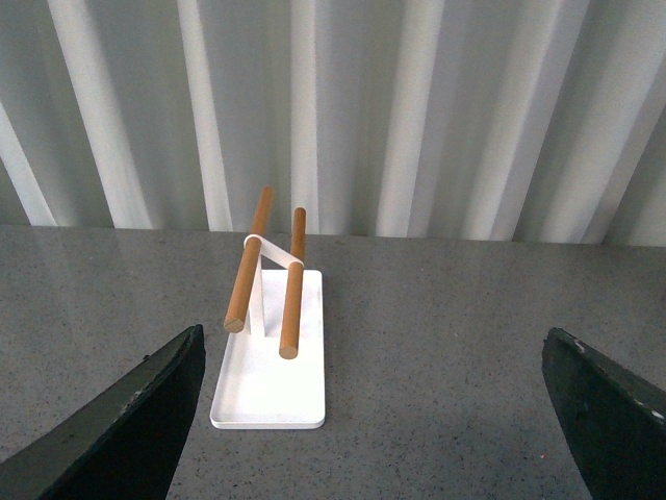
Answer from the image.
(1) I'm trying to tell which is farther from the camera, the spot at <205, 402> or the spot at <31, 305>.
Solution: spot at <31, 305>
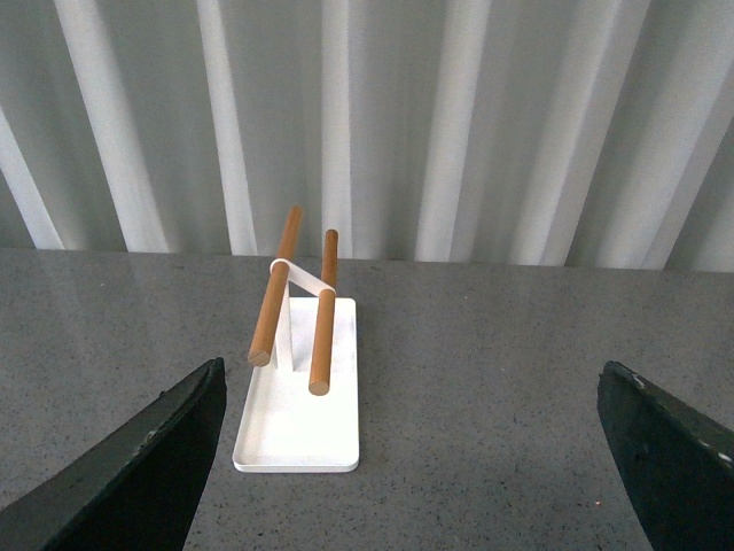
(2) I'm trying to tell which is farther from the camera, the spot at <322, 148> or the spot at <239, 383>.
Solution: spot at <322, 148>
